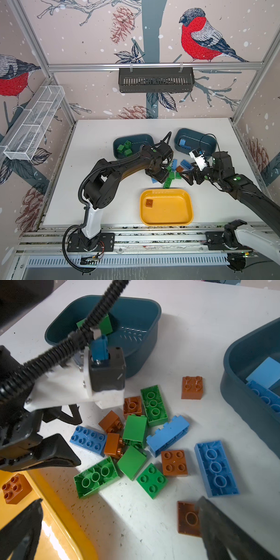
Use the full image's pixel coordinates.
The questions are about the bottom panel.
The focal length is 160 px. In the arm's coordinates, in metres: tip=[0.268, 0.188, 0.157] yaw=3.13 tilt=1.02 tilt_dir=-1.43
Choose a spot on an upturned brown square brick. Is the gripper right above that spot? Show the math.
Upturned brown square brick: at (187, 518)
Going straight down, the gripper lands at: (144, 512)
Offset right in the picture ≈ 0.052 m
Offset up in the picture ≈ -0.006 m
Picture right, in the arm's axes = (cos(yaw), sin(yaw)) = (cos(3.13), sin(3.13)) = (-1.000, 0.012)
Picture up, in the arm's axes = (-sin(yaw), cos(yaw)) = (-0.012, -1.000)
Move = offset right · picture right + offset up · picture up = 0.052 · (-1.000, 0.012) + (-0.006) · (-0.012, -1.000) = (-0.052, 0.007) m
Goal = tip + move = (0.268, 0.188) + (-0.052, 0.007) = (0.216, 0.195) m
Distance to move = √((-0.052)² + 0.007²) = 0.052 m
Lined up (within 0.02 m)? 0.052 ≥ 0.02, so no
